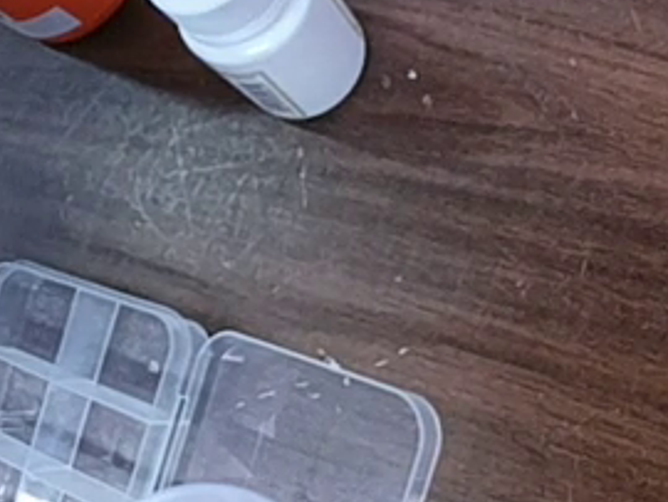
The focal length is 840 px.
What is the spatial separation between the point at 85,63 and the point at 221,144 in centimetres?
5.7

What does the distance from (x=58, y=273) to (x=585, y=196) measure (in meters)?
0.142

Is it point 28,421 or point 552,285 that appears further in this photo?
point 28,421

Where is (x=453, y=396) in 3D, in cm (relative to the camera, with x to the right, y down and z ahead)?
(2.7, 3.3, 18.7)

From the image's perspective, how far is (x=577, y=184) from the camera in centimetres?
18.5

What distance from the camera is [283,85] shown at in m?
0.188

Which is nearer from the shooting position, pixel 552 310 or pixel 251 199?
pixel 552 310

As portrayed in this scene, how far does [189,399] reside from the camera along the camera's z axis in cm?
20.8

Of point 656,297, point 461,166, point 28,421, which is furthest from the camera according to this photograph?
point 28,421

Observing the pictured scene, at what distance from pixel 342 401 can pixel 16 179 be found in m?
0.123

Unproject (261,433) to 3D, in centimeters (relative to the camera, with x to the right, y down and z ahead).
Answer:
(-1.7, 4.4, 20.1)

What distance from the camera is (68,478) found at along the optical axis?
213 millimetres

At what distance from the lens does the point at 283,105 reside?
0.649 feet

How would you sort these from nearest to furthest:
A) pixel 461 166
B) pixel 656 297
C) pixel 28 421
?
pixel 656 297, pixel 461 166, pixel 28 421

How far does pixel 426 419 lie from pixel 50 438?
10.4cm

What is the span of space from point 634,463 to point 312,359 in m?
0.079

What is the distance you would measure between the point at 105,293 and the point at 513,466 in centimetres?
11.4

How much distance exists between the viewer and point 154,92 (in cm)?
22.9

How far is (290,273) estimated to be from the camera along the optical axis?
205mm

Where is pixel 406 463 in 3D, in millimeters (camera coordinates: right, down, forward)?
(17, 48, 187)

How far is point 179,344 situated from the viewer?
0.212 metres

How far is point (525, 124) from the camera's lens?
192 mm

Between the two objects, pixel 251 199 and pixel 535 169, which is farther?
pixel 251 199
